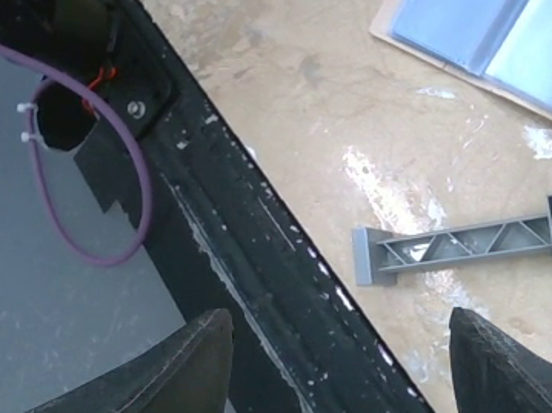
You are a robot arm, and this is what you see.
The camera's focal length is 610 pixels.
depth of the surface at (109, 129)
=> I'd say 50.3 cm.
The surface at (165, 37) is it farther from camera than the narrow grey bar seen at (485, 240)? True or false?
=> true
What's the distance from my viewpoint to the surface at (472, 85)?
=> It's about 33.1 cm away.
